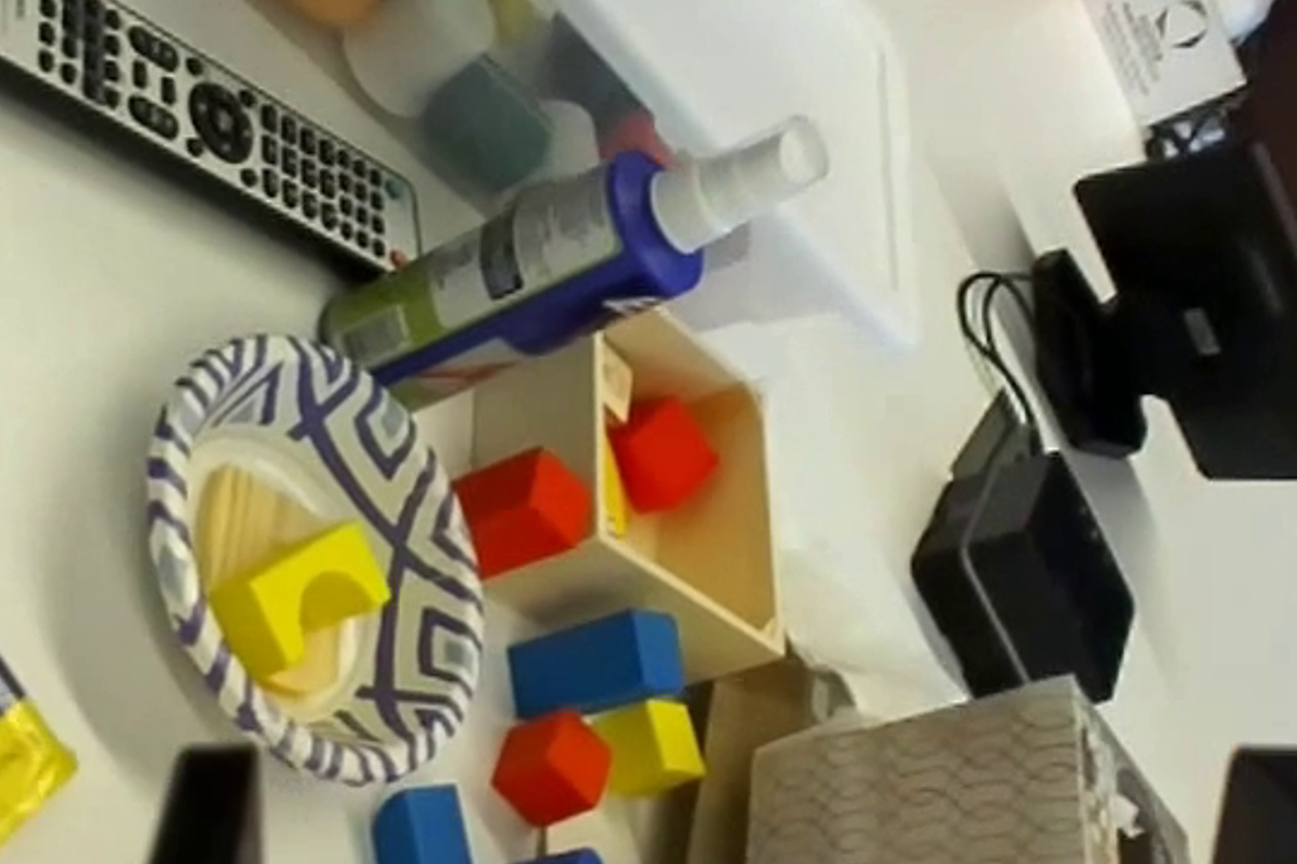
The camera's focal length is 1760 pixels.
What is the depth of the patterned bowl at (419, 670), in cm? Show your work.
Actual span ≈ 15.3 cm
Edge pixels: (250, 335), (376, 787)
Span in the image = √((376 − 250)² + (787 − 335)²) = 469 px
Depth = focal length × actual span ÷ span in the image = 1760 × 15.3 ÷ 469 = 57.4 cm
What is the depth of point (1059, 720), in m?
0.642
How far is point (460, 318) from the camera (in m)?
0.622
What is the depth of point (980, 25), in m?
1.466
